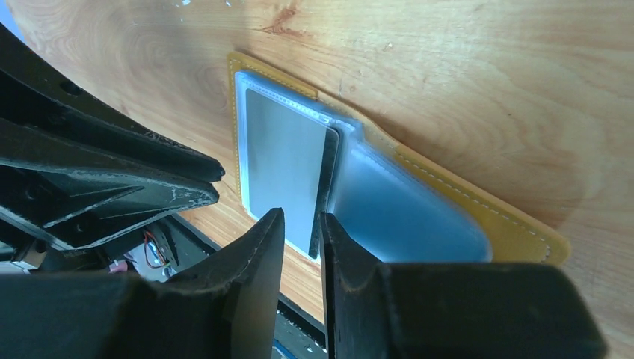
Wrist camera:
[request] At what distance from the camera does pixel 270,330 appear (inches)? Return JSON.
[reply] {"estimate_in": 4.5}
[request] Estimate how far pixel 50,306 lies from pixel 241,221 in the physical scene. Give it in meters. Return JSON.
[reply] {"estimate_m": 0.225}
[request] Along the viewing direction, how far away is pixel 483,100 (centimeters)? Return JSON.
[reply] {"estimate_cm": 9.5}
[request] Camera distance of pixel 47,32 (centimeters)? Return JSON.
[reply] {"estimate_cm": 39.5}
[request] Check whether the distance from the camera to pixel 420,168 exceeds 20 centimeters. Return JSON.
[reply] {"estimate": false}
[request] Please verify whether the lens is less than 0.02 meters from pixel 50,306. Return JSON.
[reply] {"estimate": false}
